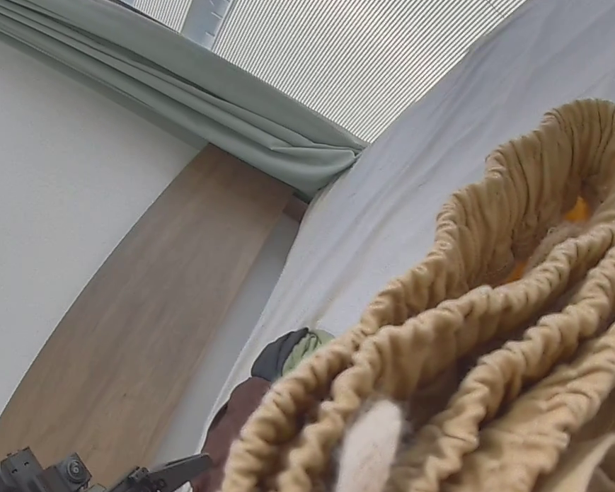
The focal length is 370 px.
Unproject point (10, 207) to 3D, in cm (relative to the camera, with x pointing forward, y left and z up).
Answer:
(98.3, 92.9, 16.4)

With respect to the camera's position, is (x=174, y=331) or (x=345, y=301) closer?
(x=345, y=301)

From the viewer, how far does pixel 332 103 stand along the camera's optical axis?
1294mm

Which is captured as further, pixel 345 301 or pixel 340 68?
pixel 340 68

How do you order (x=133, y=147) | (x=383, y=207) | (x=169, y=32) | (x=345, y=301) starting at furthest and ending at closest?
1. (x=133, y=147)
2. (x=169, y=32)
3. (x=383, y=207)
4. (x=345, y=301)

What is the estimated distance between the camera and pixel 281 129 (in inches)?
51.44

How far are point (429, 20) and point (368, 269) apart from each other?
2.923ft

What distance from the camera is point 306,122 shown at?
129.0cm

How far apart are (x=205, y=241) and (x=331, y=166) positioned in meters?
0.502

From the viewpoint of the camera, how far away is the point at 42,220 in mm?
1013

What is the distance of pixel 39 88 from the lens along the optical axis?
125.6 centimetres

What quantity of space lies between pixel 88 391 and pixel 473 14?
1.493 meters

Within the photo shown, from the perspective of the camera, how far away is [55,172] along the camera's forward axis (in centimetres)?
111.7

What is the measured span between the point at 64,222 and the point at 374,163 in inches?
37.38

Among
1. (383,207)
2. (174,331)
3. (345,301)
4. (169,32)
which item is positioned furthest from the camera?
(169,32)

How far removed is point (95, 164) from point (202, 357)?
78.4 centimetres

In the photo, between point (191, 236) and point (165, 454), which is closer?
point (165, 454)

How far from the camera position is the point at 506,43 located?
70.8 cm

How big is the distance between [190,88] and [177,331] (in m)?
0.831

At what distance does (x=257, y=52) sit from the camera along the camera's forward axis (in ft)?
4.046

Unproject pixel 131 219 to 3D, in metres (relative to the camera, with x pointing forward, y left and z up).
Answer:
(1.153, 0.572, 0.103)

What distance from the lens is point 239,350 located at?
1.056 meters

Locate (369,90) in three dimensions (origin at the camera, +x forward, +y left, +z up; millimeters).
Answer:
(1229, -206, 530)
